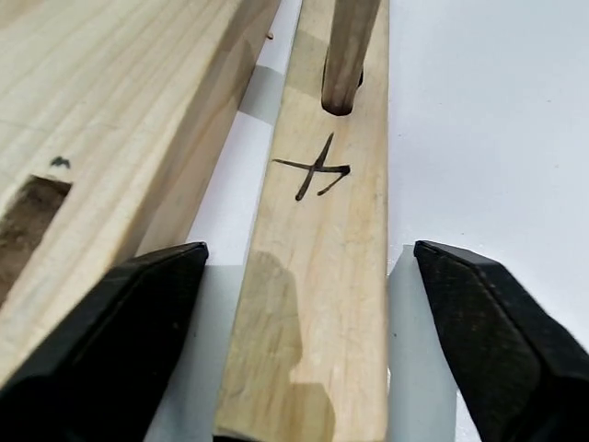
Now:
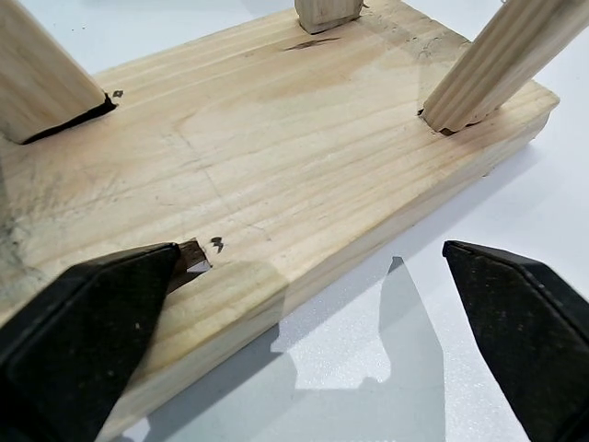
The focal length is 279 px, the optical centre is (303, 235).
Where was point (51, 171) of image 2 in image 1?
out of view
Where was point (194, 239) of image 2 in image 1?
moved
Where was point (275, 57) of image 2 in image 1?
out of view
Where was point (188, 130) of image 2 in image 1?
out of view
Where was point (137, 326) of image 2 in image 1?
on the gripper
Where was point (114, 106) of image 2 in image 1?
out of view
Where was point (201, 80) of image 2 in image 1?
out of view
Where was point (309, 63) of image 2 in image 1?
out of view
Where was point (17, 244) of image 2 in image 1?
out of view
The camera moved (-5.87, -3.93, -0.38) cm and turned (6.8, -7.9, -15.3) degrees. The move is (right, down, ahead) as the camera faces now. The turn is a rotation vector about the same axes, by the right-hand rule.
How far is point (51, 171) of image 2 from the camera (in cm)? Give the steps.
In image 1: out of view, so can't triangulate
Depth by eye ~ 10.9 cm
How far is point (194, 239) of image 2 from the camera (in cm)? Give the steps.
In image 1: it moved, so can't triangulate
Depth by eye ~ 9.7 cm
